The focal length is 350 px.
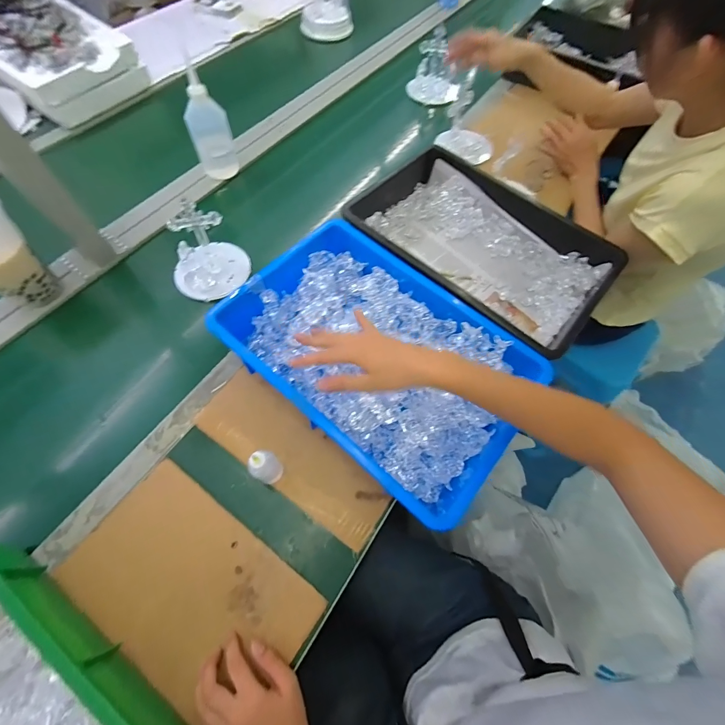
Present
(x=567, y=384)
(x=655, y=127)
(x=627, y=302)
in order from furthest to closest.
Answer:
(x=567, y=384)
(x=627, y=302)
(x=655, y=127)

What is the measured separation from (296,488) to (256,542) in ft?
0.265

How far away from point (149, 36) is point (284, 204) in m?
0.748

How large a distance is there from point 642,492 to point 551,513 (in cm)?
90.7

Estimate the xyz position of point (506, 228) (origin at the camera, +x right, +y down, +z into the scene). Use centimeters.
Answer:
(27.3, -25.3, 65.9)

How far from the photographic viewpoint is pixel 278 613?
0.416 meters

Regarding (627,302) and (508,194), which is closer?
(508,194)

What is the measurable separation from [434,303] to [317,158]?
0.598 metres

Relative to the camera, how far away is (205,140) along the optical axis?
26.75 inches

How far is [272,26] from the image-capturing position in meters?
1.057

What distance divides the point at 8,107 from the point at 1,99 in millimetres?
15

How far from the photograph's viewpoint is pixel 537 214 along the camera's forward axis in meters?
0.629

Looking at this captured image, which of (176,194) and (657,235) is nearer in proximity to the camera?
(657,235)

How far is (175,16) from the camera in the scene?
1.071 meters

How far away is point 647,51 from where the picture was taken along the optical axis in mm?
473

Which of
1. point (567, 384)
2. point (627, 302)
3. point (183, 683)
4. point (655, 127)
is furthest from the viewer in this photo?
point (567, 384)

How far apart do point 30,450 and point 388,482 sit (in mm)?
877

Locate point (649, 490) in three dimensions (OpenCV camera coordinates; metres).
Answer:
(0.239, 0.106, 0.290)

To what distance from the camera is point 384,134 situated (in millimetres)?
985

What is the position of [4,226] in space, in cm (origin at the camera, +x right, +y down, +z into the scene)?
(-51.0, -19.4, 49.6)

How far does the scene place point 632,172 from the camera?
631 mm

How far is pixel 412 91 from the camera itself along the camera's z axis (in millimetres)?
934
